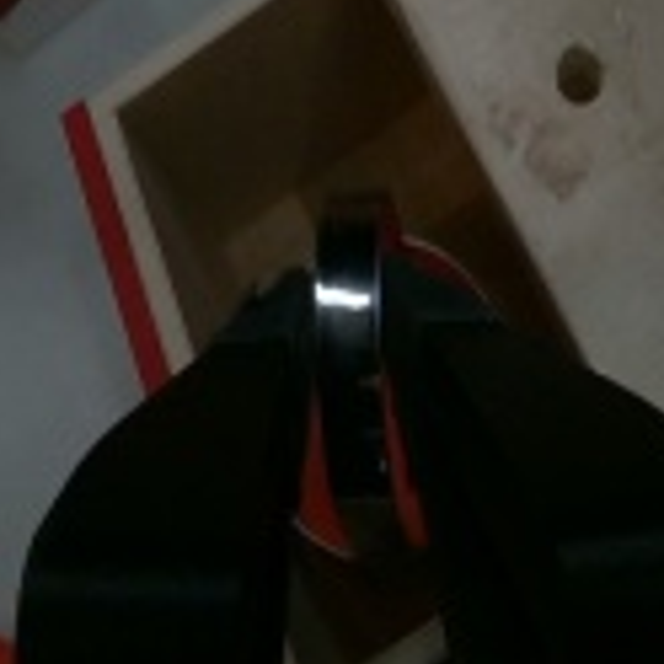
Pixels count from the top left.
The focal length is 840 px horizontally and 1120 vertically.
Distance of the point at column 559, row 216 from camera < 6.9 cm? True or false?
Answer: false
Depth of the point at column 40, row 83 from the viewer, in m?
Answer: around 0.279 m
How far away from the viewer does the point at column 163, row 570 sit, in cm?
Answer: around 7.4 cm
